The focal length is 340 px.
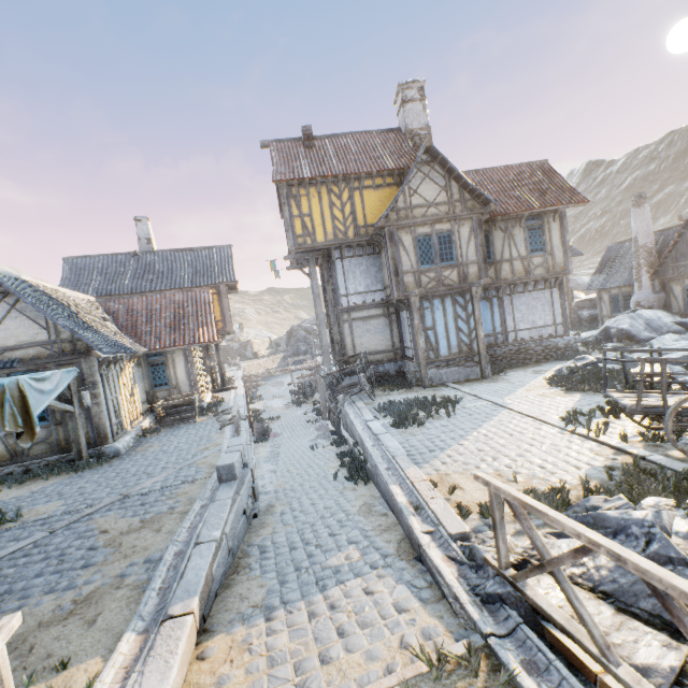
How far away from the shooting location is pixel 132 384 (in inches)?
577

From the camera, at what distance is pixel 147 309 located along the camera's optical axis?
17.6 metres

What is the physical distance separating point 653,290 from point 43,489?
28.6 m

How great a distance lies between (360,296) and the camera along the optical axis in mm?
16859

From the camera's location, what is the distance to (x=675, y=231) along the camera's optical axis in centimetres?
2052

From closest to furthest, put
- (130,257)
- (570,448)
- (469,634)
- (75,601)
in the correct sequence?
(469,634)
(75,601)
(570,448)
(130,257)

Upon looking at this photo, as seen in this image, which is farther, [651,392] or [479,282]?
[479,282]

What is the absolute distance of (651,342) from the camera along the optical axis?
15.7 meters

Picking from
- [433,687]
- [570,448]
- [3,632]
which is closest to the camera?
[3,632]

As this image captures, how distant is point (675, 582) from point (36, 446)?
14.9 metres

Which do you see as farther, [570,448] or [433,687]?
[570,448]

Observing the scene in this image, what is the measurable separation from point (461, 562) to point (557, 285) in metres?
16.2

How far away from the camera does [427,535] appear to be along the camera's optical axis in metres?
4.92

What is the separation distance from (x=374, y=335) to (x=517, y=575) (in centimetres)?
1389

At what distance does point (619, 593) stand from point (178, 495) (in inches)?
305

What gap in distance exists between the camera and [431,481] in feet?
20.4

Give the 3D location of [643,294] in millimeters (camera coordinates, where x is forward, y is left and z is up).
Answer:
(19891, -17311, 2890)

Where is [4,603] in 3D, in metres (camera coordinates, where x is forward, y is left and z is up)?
(4.89, 4.83, -3.69)

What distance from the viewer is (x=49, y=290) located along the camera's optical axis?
12953 mm

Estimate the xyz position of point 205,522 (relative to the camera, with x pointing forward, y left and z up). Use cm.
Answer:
(598, 240, -311)

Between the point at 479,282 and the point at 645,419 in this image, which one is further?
the point at 479,282

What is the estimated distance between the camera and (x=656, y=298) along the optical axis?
19438 millimetres

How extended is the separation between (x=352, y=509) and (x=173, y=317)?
47.2 ft
